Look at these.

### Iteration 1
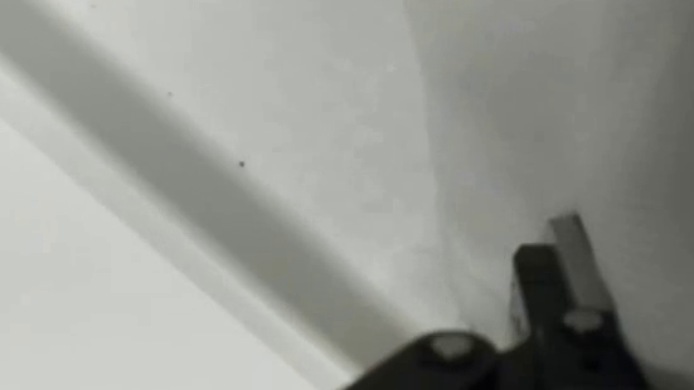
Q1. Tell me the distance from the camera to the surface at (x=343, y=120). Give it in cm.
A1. 23.3 centimeters


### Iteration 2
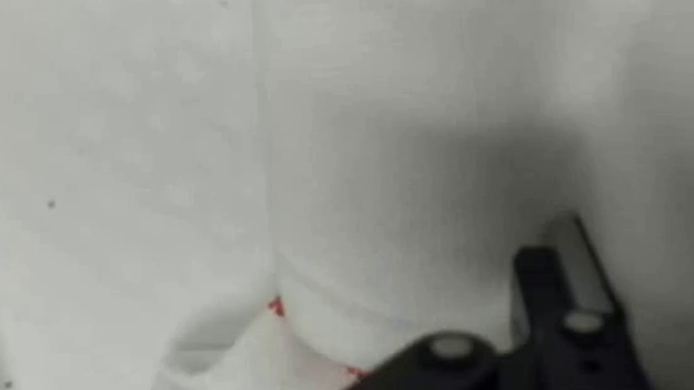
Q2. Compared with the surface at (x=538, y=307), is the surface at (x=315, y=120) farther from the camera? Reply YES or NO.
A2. YES

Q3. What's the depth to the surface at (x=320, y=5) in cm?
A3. 17.2 centimeters

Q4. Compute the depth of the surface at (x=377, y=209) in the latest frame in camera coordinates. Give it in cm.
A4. 18.0 centimeters

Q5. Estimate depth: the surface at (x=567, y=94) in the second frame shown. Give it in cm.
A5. 15.6 centimeters


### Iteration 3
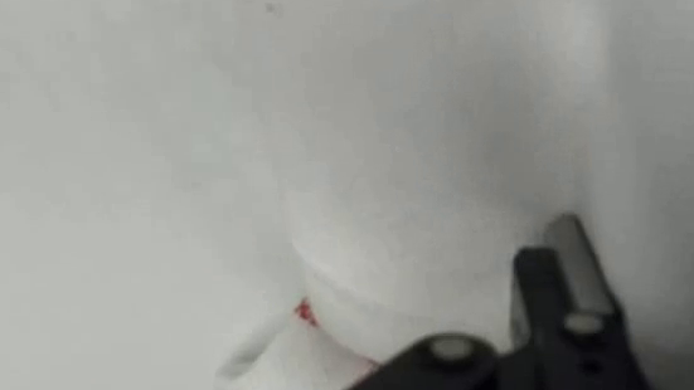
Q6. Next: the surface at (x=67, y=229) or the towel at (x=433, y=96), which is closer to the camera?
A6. the towel at (x=433, y=96)

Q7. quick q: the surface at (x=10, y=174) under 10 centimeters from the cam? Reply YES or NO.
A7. NO

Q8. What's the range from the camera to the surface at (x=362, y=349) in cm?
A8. 20.7 centimeters

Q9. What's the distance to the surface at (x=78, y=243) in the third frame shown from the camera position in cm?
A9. 24.2 centimeters


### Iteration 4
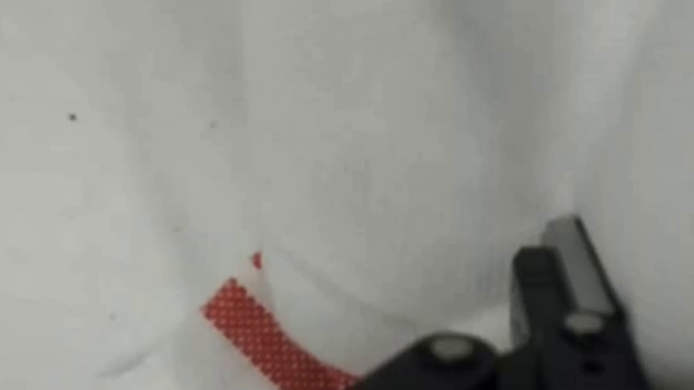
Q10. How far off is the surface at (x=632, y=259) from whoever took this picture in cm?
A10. 13.4 centimeters

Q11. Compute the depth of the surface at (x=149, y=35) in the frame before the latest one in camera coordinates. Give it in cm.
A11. 21.2 centimeters

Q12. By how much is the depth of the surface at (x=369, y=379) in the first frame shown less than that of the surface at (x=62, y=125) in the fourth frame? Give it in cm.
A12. 9.7 centimeters

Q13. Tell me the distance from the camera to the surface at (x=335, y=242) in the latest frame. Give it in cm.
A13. 18.7 centimeters

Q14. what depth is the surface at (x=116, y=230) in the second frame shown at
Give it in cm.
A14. 22.1 centimeters

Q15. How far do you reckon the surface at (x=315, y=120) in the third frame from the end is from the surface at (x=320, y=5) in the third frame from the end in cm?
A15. 2.2 centimeters

